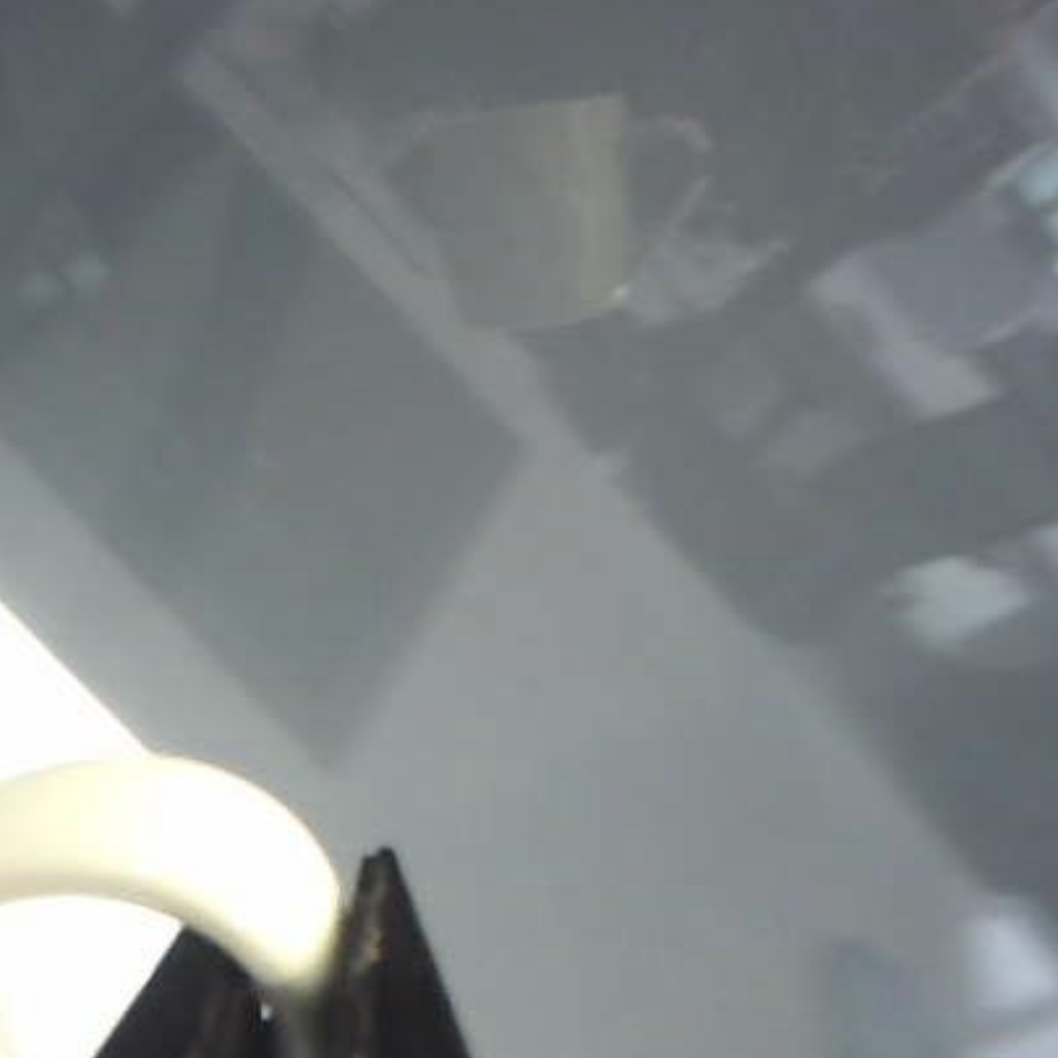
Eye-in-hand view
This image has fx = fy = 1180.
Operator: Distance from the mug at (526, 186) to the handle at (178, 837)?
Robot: Looks like 232mm.
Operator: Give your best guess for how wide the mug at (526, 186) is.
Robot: That'd be about 66mm.
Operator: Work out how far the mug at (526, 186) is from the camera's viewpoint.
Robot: Roughly 295mm from the viewpoint.
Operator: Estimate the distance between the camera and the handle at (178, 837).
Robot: Roughly 86mm from the viewpoint.
